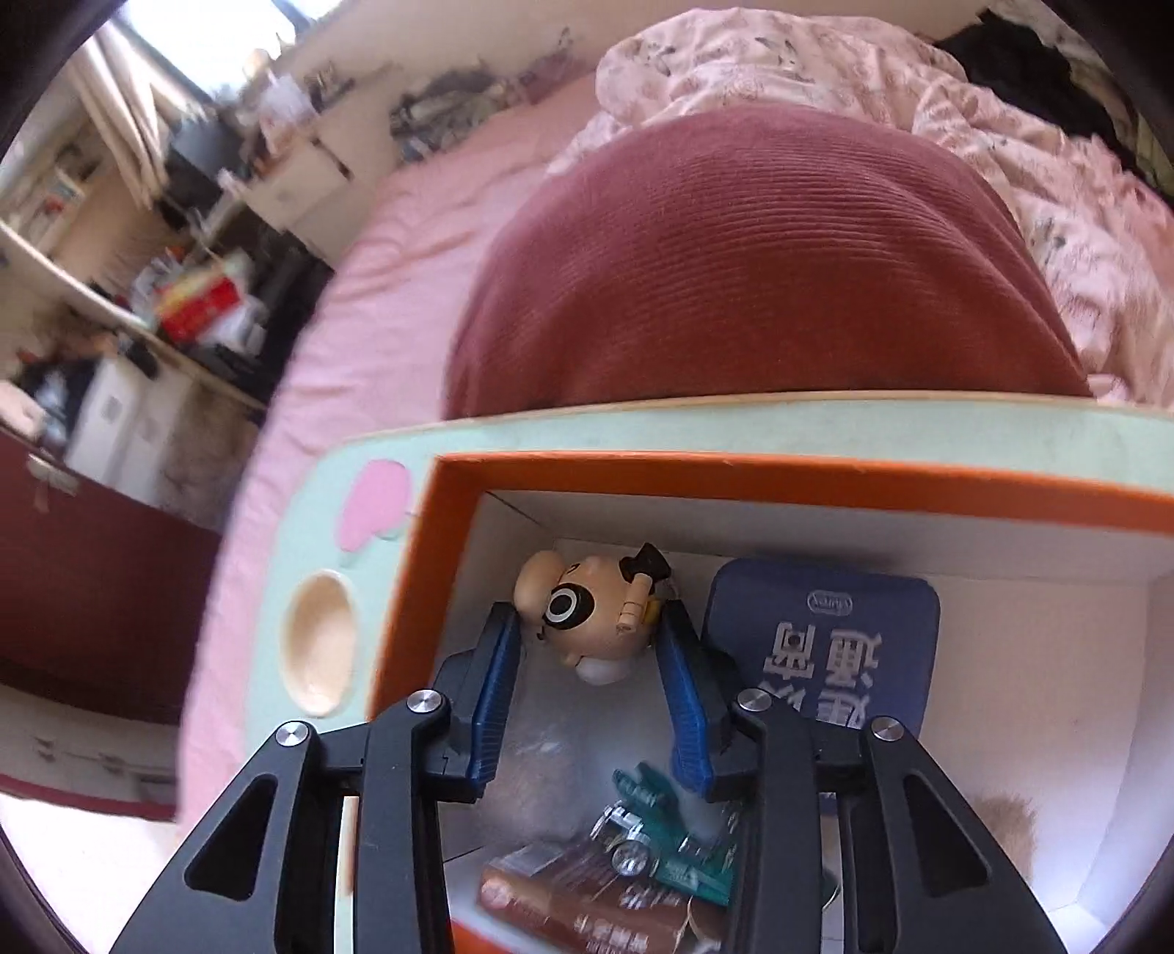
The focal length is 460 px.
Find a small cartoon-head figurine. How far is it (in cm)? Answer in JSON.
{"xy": [588, 612], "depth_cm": 10.4}
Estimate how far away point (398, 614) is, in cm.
12.3
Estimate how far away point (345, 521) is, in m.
0.23
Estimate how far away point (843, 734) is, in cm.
6.8
